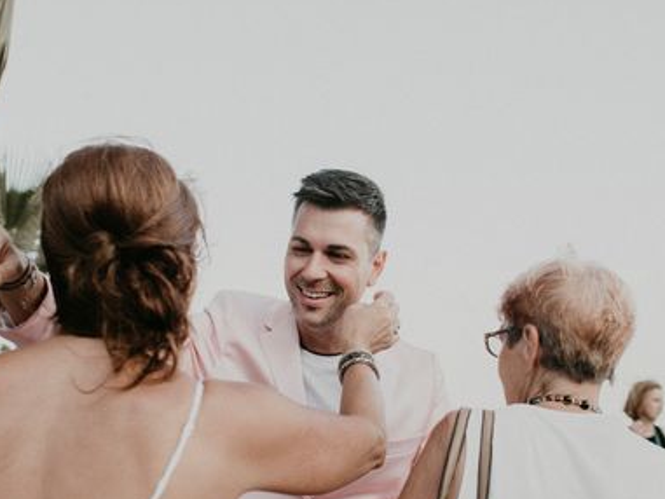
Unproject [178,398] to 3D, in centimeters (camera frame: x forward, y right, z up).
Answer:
(160, -25, -25)

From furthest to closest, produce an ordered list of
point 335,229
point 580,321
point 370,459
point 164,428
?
point 335,229 > point 580,321 > point 370,459 > point 164,428

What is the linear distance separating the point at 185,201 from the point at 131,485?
1.65 ft

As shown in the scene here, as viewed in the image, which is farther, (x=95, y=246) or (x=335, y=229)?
(x=335, y=229)

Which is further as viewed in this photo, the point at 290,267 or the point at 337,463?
the point at 290,267

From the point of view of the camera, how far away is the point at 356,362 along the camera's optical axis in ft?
7.02

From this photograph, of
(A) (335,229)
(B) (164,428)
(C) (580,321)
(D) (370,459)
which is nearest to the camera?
(B) (164,428)

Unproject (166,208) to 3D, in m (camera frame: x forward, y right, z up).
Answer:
(1.67, -0.28, 0.07)

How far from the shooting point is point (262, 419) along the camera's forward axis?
1641mm

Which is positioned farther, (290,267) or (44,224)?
(290,267)

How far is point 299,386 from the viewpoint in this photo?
2.62m

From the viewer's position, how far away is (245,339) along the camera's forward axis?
8.94 feet

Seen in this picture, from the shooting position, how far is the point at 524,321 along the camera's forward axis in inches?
88.3

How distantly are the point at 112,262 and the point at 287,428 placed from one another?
0.41 metres

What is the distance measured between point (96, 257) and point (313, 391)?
4.02ft

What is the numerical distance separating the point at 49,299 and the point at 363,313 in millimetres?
739

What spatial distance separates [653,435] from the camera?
8024 mm

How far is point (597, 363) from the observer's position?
2182mm

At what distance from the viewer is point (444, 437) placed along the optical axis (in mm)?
1981

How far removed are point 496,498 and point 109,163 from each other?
39.2 inches

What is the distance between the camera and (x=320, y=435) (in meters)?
1.72

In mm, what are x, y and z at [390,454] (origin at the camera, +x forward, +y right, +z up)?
(2577, 154, -549)

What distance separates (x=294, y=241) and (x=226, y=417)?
1.35 m
